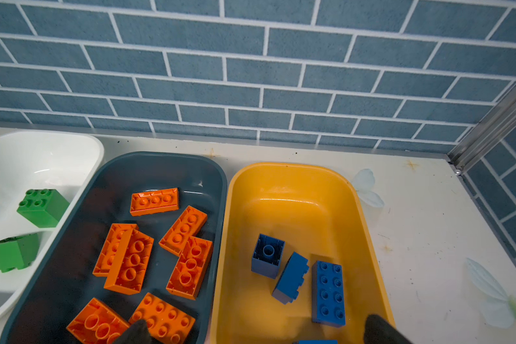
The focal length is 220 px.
[request] In the direction the fingers point, how far is the teal tub located at x=160, y=171 ahead of the jaws? Give it in cm. Number only.
[reply] 24.1
[request] left or right to line up w/ the yellow tub located at x=291, y=215?
[reply] right
[request] How far ahead, along the approach direction, is the yellow tub located at x=291, y=215 from the gripper fingers? Give it in cm. Number only.
[reply] 22.5
